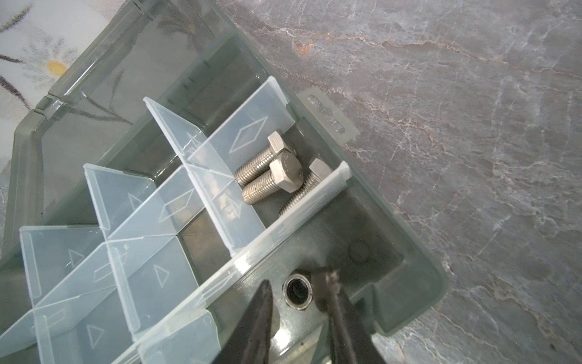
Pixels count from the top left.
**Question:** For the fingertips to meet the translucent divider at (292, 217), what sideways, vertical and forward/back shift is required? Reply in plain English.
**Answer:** The move is 0.2 centimetres to the left, 1.8 centimetres up and 2.8 centimetres forward.

